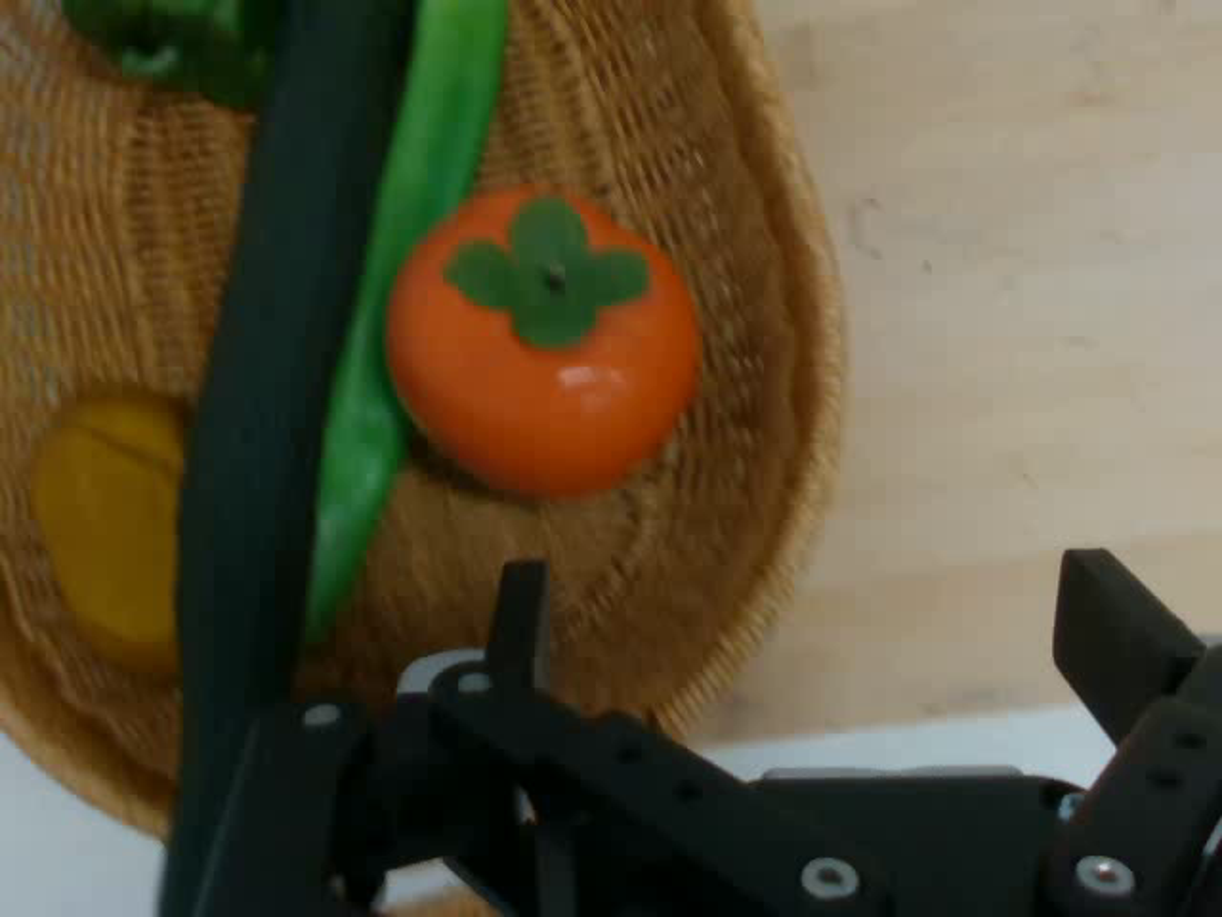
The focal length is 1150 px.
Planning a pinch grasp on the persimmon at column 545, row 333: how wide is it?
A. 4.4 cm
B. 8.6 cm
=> B.
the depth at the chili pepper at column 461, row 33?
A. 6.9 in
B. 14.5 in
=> B.
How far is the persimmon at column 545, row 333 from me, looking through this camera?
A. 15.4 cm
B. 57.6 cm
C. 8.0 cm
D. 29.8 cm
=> D.
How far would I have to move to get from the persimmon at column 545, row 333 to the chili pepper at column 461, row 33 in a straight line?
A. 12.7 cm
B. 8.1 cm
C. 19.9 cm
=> A.
